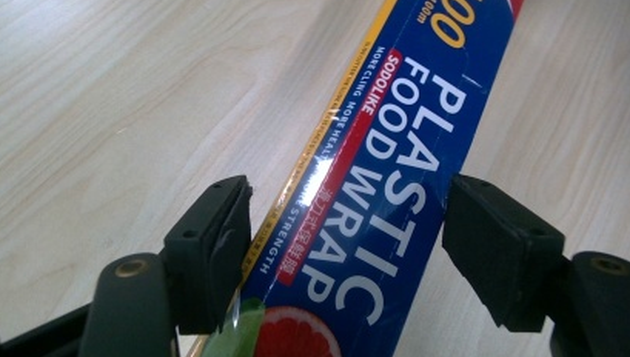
What's farther from the viewpoint: the surface at (470, 213) or the surface at (70, 245)?
A) the surface at (70, 245)
B) the surface at (470, 213)
Answer: A)
What depth would a depth sensor at the camera report for the surface at (455, 97)?
A) 3.9 inches
B) 1.9 inches
C) 2.7 inches
Answer: A)
From where this photo was taken, how far away is the surface at (336, 14)?
A) 7.3 inches
B) 5.0 inches
C) 2.3 inches
D) 3.4 inches
Answer: A)
Estimate depth: the surface at (564, 186).
A) 1.3 inches
B) 6.7 inches
C) 3.8 inches
D) 2.2 inches
Answer: B)
The surface at (117, 70) vs the surface at (408, 103): is the first one nearer the camera?
A) Yes
B) No
Answer: B)
What's the straight distance from the surface at (336, 14) over to the surface at (470, 213)?
A) 5.8 inches
B) 45.2 inches
C) 22.8 inches
D) 11.5 inches
Answer: A)
